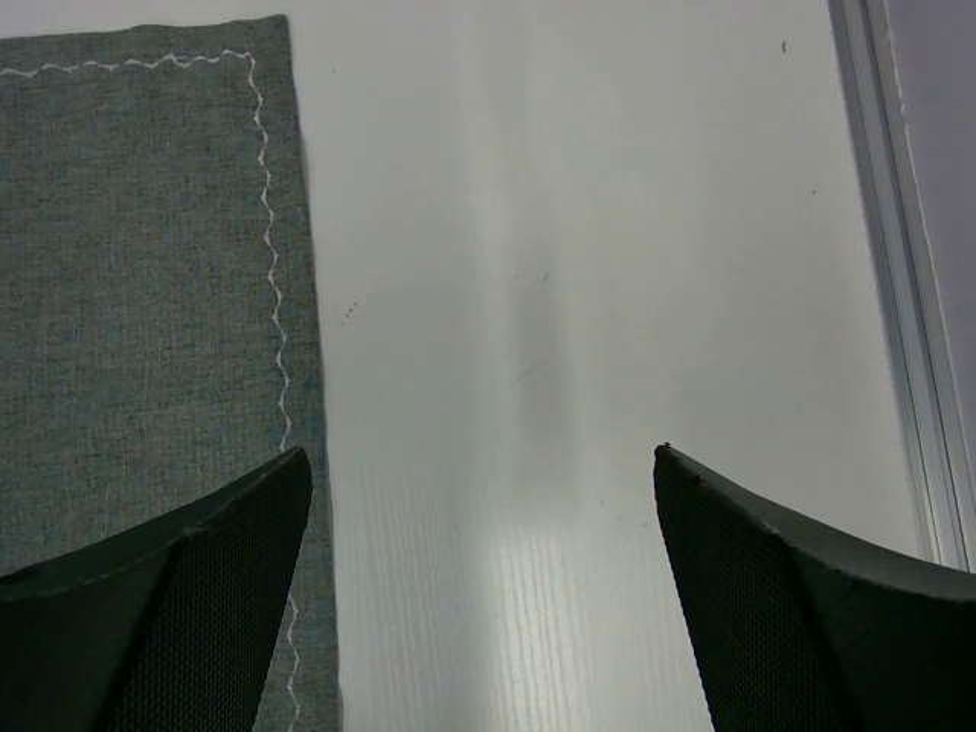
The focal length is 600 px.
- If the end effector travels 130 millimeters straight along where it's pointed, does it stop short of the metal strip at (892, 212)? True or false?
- True.
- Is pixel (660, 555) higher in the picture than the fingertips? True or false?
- False.
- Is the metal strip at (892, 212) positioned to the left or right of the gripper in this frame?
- Right.
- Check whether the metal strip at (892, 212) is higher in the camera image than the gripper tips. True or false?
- True.
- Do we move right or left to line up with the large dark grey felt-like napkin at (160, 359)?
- Left.
